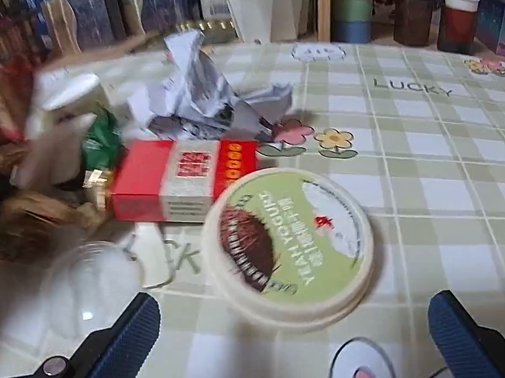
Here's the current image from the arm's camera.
A gripper closing on the round paper lid near (287, 243) needs an opening of about 8.3 cm.
When the small cup near (411, 9) and the round paper lid near (287, 243) are compared by distance to the camera, the closer is the round paper lid.
